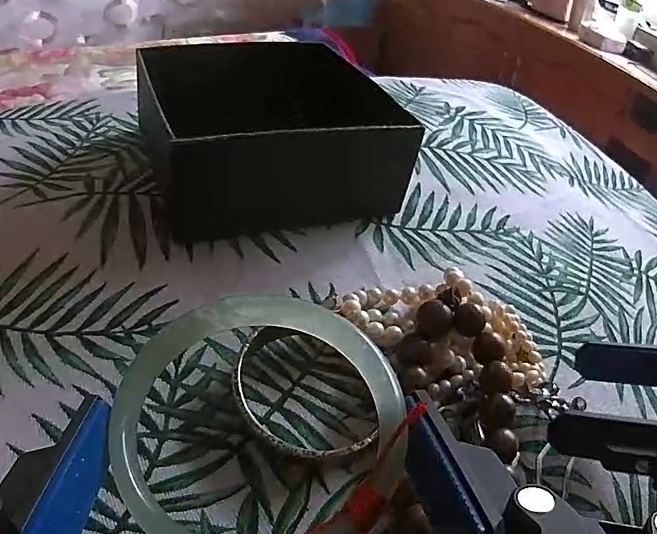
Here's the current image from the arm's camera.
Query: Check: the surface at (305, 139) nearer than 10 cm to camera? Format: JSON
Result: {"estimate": false}
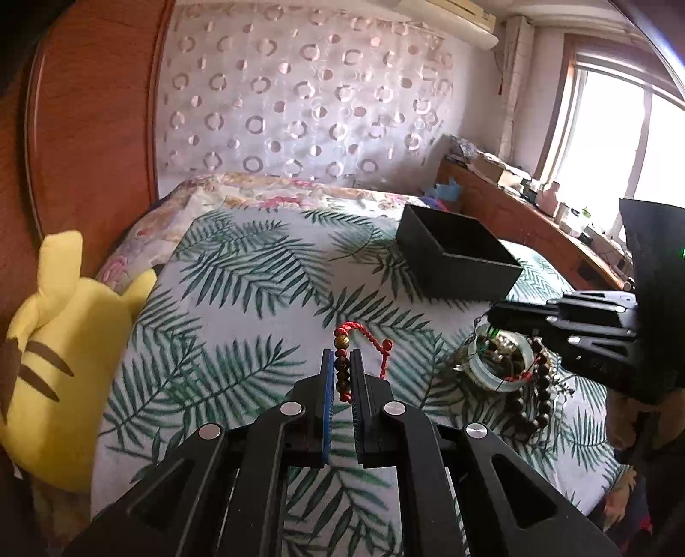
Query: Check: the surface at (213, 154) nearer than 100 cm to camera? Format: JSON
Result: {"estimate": false}
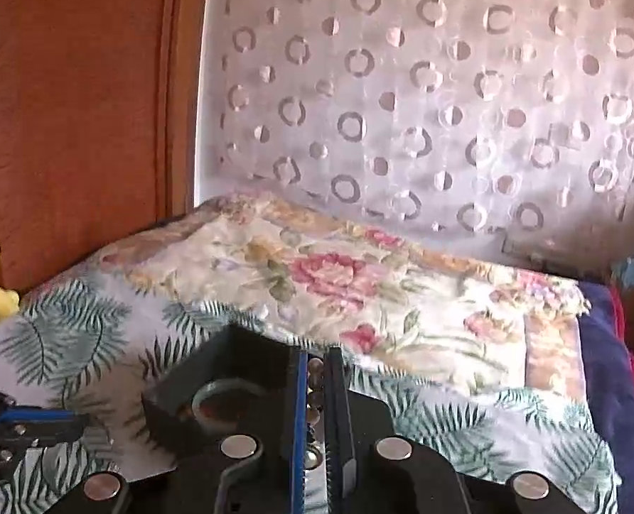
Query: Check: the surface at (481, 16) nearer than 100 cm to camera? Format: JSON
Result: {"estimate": false}
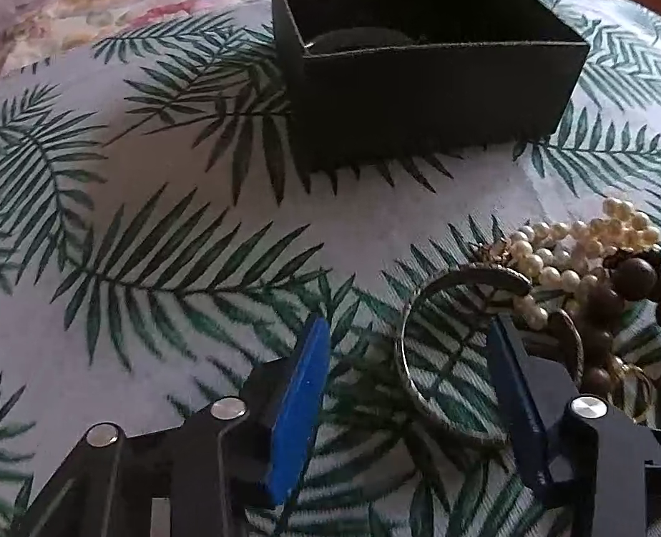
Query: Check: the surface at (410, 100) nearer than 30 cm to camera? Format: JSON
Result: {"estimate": true}
